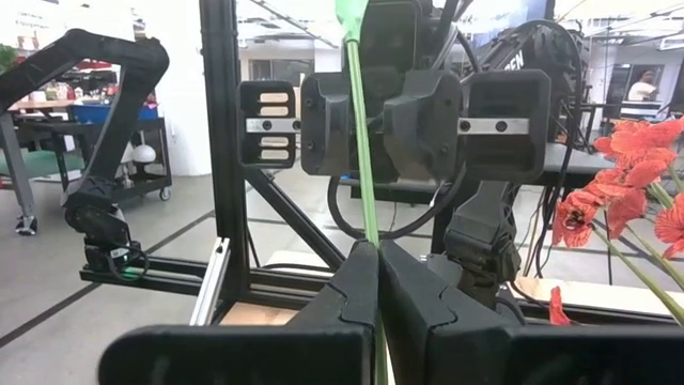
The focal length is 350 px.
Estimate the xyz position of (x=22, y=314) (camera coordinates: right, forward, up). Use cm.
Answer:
(-163.0, 175.1, -61.8)

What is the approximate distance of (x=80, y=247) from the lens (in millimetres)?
2463

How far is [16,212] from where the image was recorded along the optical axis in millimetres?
3031

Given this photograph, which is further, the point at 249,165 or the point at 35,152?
the point at 35,152

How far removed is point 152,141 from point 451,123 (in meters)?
3.903

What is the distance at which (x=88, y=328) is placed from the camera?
166.7cm

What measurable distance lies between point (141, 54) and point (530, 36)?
1.825ft

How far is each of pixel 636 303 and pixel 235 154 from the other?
0.649 m

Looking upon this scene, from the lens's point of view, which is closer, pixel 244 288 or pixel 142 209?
pixel 244 288

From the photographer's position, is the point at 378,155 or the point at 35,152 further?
the point at 35,152

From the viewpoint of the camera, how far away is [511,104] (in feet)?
0.656

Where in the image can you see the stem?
(368,231)

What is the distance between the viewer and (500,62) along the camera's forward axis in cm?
37.4

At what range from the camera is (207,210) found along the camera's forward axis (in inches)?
126.79

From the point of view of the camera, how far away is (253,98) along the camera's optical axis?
230mm

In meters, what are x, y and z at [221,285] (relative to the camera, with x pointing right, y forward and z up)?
(-0.183, 0.521, -0.138)

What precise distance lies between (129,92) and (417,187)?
0.696m

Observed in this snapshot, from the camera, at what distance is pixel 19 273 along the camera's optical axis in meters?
2.121
